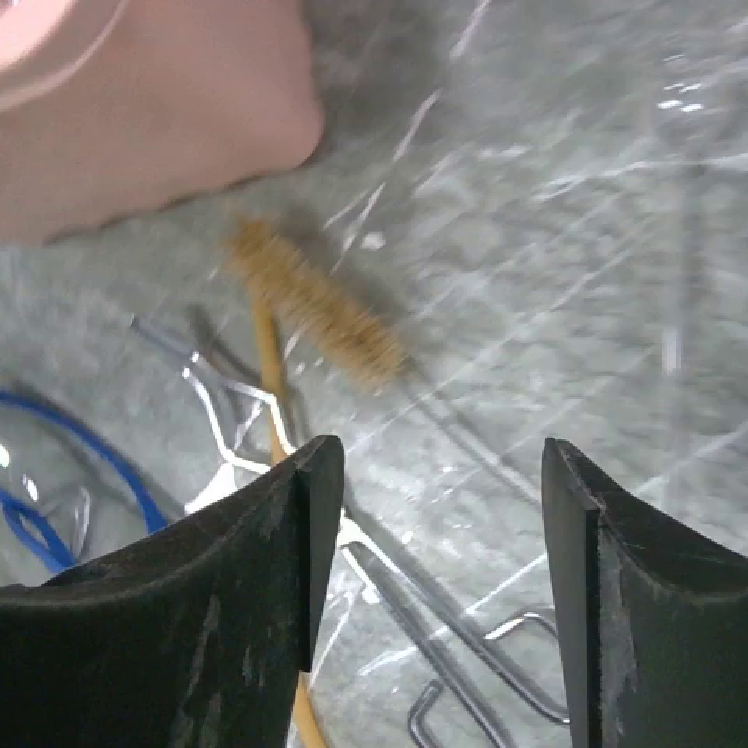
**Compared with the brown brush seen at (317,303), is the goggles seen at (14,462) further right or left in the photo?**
Left

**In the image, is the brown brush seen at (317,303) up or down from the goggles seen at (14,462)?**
Up

